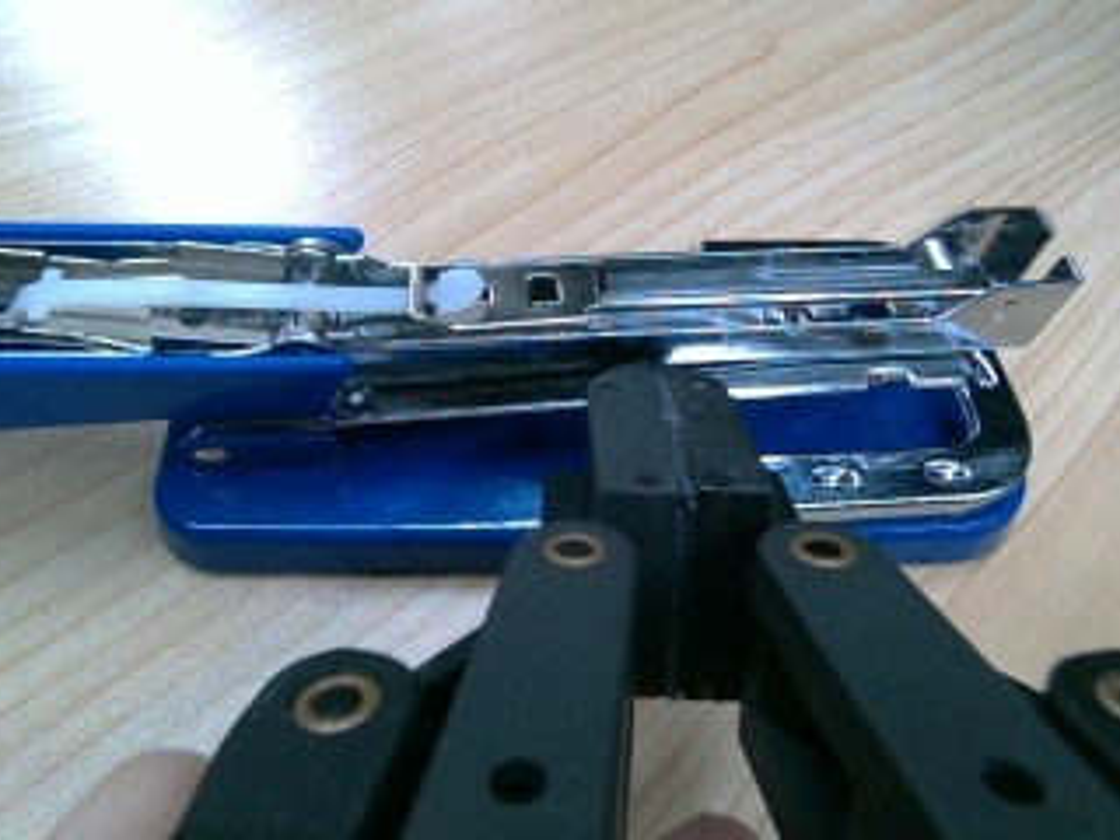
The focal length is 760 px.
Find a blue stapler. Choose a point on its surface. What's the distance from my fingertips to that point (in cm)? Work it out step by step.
Where the fingertips would meet: at (643, 463), depth ≈ 11.2 cm
Blue stapler: at (365, 383), depth ≈ 10.2 cm
Ahead = object depth − fingertip depth = 10.2 − 11.2 = -1.0 cm
Right of the fingertips ≈ -3.8 cm
Down from the fingertips ≈ -1.1 cm
Distance = √(ahead² + right² + down²) = √((-1.0)² + (-3.8)² + (-1.1)²) = 4.1 cm
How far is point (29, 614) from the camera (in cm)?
10.4
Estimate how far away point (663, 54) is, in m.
0.197
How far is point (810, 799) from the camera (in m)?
0.062
